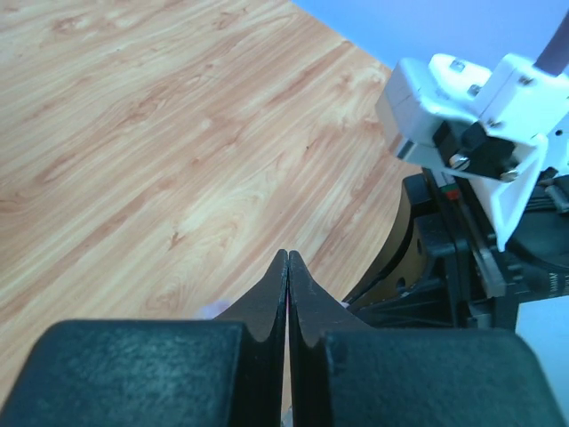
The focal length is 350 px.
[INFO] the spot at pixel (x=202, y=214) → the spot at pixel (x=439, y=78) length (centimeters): 33.1
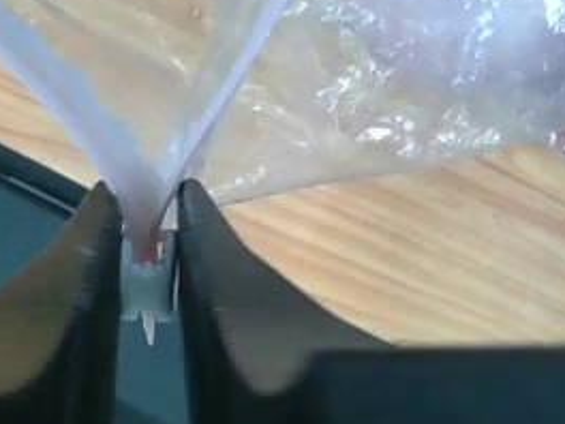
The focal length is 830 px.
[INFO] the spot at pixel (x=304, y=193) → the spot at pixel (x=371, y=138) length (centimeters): 2.9
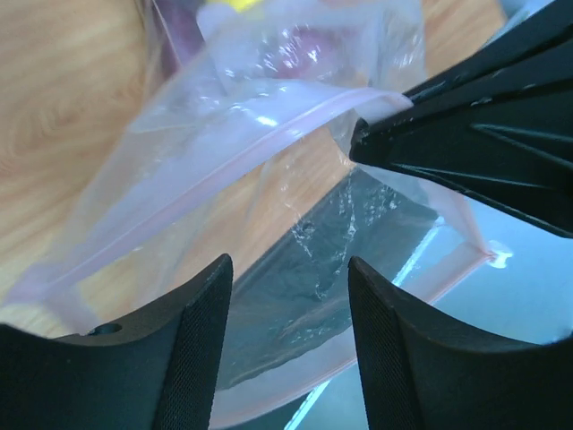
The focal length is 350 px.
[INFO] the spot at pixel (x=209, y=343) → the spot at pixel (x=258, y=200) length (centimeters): 21.5
